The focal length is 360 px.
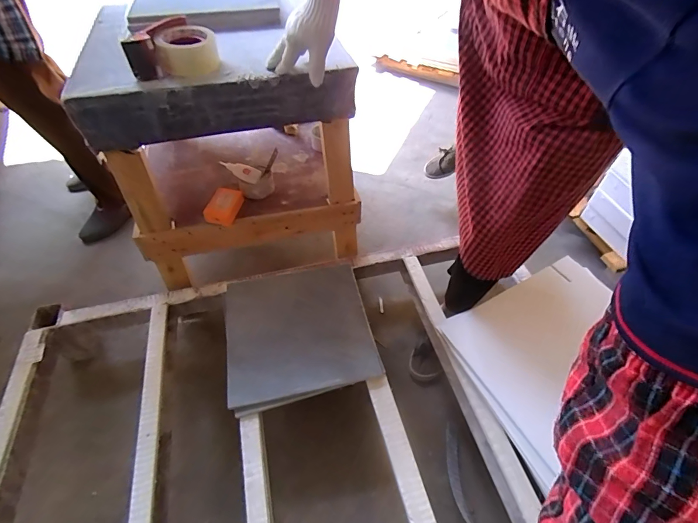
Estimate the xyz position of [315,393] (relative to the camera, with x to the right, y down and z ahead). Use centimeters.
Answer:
(-6.8, 26.5, 72.5)

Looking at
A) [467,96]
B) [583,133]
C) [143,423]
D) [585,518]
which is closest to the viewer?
[585,518]

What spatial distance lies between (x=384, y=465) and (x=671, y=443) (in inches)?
28.56

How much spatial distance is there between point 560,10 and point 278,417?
2.806 ft

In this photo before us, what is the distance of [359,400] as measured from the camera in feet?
2.82

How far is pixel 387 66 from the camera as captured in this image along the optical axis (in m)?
1.98

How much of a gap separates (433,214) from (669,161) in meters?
1.20

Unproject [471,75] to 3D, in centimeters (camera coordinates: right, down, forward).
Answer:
(19.1, -29.0, 57.2)

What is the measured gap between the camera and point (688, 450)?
5.81 inches

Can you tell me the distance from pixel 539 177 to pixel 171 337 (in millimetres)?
842

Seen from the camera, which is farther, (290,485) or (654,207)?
(290,485)

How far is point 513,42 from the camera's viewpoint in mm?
424

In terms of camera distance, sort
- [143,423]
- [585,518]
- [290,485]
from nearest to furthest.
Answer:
1. [585,518]
2. [143,423]
3. [290,485]

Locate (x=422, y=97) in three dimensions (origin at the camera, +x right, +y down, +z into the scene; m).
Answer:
(0.399, -0.887, 1.983)

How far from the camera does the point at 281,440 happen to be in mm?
815

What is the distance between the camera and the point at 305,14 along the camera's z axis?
543 millimetres

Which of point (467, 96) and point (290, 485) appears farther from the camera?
point (290, 485)

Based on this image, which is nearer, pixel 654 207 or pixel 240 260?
pixel 654 207

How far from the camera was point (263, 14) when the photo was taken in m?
0.77

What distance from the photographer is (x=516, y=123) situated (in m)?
0.52

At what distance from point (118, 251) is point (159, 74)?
755 mm

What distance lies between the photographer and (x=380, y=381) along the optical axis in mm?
731

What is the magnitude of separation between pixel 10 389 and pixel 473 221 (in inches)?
37.45
